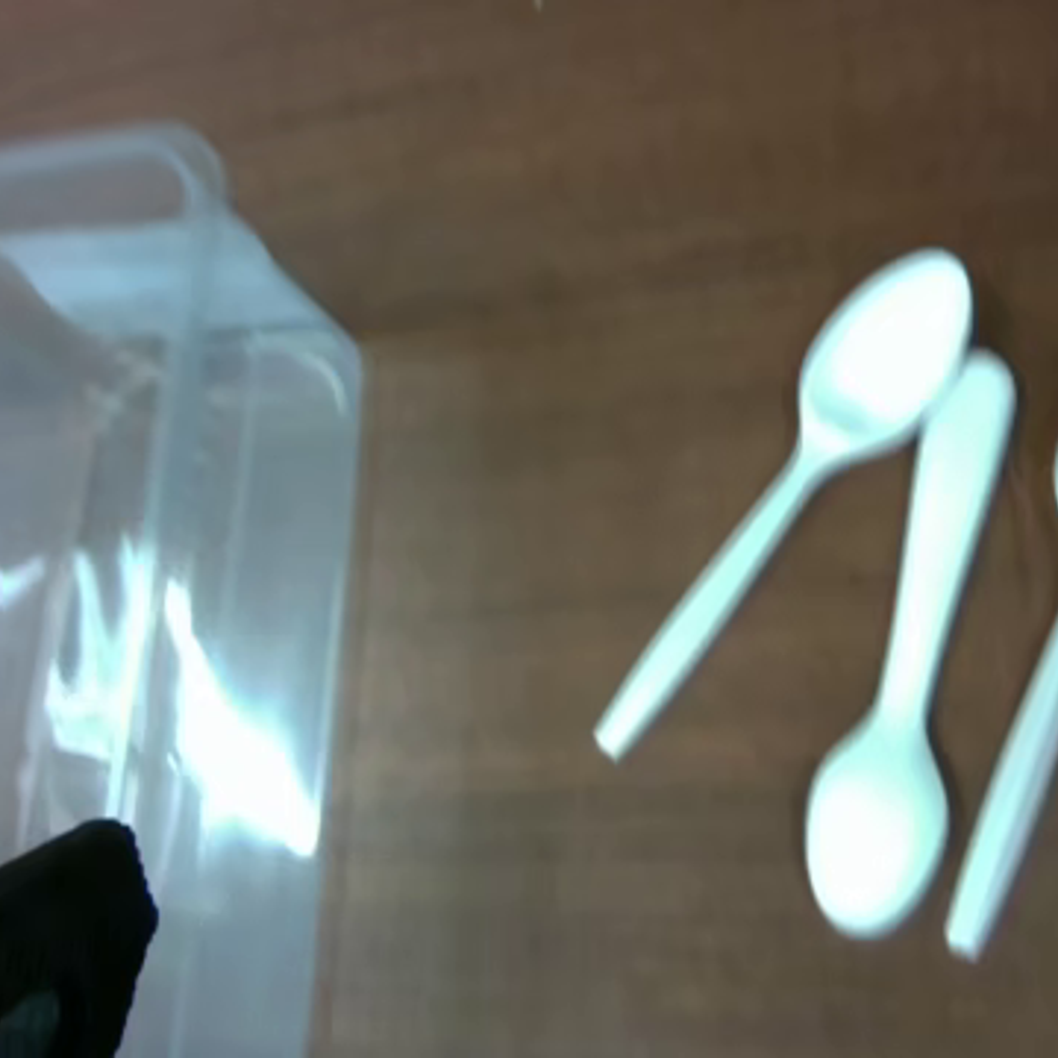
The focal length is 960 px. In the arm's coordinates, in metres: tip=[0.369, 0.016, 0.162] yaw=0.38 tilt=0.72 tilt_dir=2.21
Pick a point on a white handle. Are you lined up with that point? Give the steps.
White handle: at (715, 592)
Going straight down, the gripper lands at: (747, 816)
Error right in the picture ≈ -0.008 m
Error up in the picture ≈ 0.061 m
Picture right, in the arm's axes = (cos(yaw), sin(yaw)) = (cos(0.38), sin(0.38)) = (0.929, 0.371)
Picture up, in the arm's axes = (-sin(yaw), cos(yaw)) = (-0.371, 0.929)
Move = error right × picture right + error up × picture up = -0.008 × (0.929, 0.371) + 0.061 × (-0.371, 0.929) = (-0.030, 0.054) m
New position = tip + move = (0.369, 0.016) + (-0.030, 0.054) = (0.339, 0.070) m
Length of the move = √((-0.030)² + 0.054²) = 0.062 m
Lined up (within 0.02 m)? 0.062 ≥ 0.02, so no
